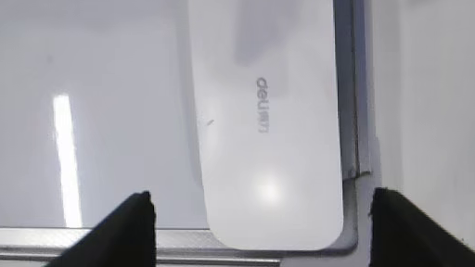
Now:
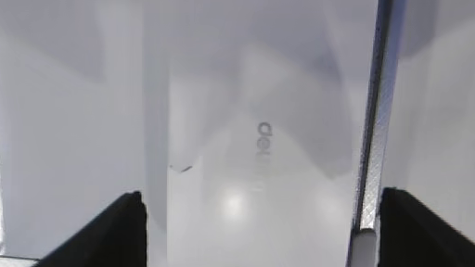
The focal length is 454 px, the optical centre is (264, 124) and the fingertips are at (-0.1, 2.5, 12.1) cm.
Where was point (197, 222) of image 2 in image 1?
[223, 164]
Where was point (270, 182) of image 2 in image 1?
[272, 126]
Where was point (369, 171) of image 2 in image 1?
[359, 121]
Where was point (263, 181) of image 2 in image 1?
[266, 126]
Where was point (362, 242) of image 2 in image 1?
[363, 183]
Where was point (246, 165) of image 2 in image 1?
[252, 114]
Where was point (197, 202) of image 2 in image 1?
[221, 149]
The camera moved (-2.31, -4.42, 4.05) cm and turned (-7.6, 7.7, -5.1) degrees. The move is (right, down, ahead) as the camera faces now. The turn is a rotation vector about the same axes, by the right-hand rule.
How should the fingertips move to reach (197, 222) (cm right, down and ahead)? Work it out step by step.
Same point in image 1: (223, 164)
Lens distortion: small
Corrected for the turn = (223, 164) rotated by (7.6, -7.7, 5.1) degrees = (160, 97)
Shift in y = 97 - 222 = -125 px
Pixels from centre = 97 - 124 = -27 px
Depth = (focal length * move down - pixels from centre * move ahead) / shift = (454 * (-4.42) - (-27) * 4.05) / (-125) = (-2006.68 - (-109.35)) / (-125) = -1897.33 / (-125) = 15.2 cm
Right of the camera = (x - centre x) * depth / focal length = (197 - 264) * 15.2 / 454 = -2.2 cm
Down from the camera = (y - centre y) * depth / focal length = (222 - 124) * 15.2 / 454 = 3.3 cm
From the fingertips = (right, down, depth) - fingertips = (-2.2, 3.3, 15.2) - (-0.1, 2.5, 12.1) = (-2.1, 0.8, 3.1) cm
Between the fingers? no
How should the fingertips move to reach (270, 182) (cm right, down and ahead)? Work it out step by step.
Same point in image 1: (272, 126)
Lens distortion: small
Corrected for the turn = (272, 126) rotated by (7.6, -7.7, 5.1) degrees = (213, 63)
Shift in y = 63 - 182 = -119 px
Pixels from centre = 63 - 124 = -61 px
Depth = (focal length * move down - pixels from centre * move ahead) / shift = (454 * (-4.42) - (-61) * 4.05) / (-119) = (-2006.68 - (-247.05)) / (-119) = -1759.63 / (-119) = 14.8 cm
Right of the camera = (x - centre x) * depth / focal length = (270 - 264) * 14.8 / 454 = 0.2 cm
Down from the camera = (y - centre y) * depth / focal length = (182 - 124) * 14.8 / 454 = 1.9 cm
From the fingertips = (right, down, depth) - fingertips = (0.2, 1.9, 14.8) - (-0.1, 2.5, 12.1) = (0.3, -0.6, 2.7) cm
Between the fingers? no
